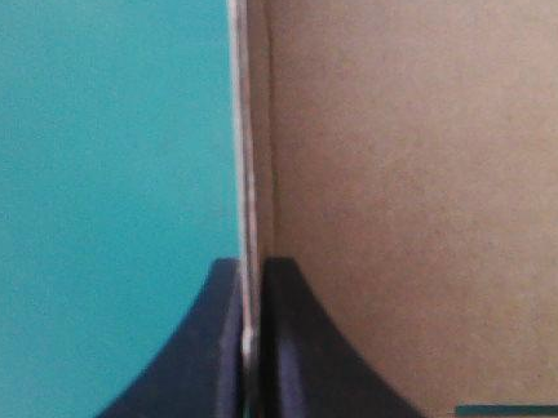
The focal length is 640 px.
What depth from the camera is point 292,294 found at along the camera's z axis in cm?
10.2

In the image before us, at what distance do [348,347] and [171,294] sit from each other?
297mm

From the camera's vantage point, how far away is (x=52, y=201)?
0.432 m

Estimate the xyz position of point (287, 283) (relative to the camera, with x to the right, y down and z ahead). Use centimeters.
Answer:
(0.1, 1.2, 10.6)

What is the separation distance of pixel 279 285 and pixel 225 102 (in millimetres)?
234

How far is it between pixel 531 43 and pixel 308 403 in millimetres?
112

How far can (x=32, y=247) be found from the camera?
0.454m

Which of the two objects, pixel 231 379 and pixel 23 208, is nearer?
pixel 231 379

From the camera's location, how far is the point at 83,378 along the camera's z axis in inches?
17.34

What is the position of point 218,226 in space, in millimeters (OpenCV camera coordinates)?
(-32, 9, 344)

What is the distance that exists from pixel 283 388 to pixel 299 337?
0.034ft

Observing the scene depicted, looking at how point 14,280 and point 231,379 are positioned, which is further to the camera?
point 14,280

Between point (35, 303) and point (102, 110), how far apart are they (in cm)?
16.3

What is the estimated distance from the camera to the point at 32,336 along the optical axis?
47.0cm

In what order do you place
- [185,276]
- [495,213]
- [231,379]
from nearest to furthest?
1. [231,379]
2. [495,213]
3. [185,276]

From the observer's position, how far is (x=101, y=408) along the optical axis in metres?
0.431

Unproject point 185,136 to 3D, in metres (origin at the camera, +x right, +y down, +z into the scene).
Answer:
(-0.051, -0.040, 0.347)

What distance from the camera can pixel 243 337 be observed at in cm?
9.6

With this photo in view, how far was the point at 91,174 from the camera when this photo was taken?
1.320 ft

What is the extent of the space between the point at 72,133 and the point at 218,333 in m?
0.347

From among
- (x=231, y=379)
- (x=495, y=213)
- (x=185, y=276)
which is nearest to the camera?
(x=231, y=379)

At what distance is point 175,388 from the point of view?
0.253ft

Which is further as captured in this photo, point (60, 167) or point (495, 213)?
point (60, 167)
